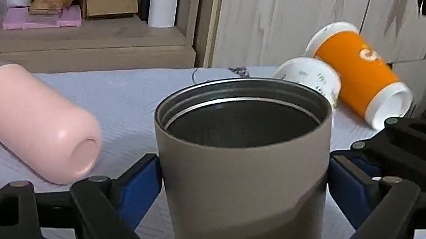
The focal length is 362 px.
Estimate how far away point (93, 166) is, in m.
0.259
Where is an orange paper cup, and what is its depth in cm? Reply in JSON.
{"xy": [363, 74], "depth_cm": 39.7}
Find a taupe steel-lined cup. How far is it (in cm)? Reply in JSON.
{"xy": [243, 165], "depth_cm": 11.0}
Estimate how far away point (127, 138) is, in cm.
29.8
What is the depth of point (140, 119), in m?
0.328
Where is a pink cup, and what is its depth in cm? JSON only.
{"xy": [37, 122], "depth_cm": 21.4}
